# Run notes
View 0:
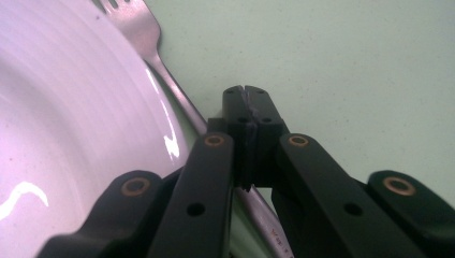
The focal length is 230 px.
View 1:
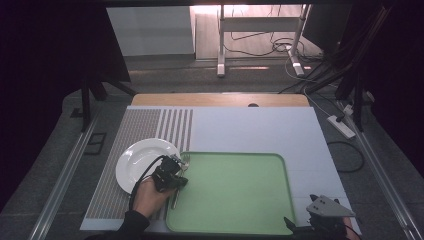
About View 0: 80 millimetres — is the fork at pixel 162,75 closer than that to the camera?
no
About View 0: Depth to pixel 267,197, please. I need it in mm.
105 millimetres
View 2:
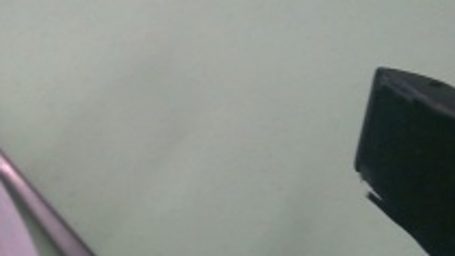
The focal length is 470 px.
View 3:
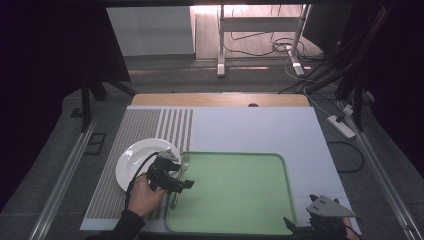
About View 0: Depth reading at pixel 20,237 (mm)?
89 millimetres
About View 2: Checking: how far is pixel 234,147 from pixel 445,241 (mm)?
89 millimetres
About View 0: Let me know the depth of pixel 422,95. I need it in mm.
133 millimetres
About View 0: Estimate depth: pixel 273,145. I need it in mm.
81 millimetres
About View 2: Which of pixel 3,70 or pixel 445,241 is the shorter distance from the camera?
pixel 445,241
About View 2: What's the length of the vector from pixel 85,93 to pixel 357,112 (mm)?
104 millimetres
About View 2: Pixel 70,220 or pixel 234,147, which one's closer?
pixel 70,220
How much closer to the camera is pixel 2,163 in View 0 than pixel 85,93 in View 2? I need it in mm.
62 millimetres
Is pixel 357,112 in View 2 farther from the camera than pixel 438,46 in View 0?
yes
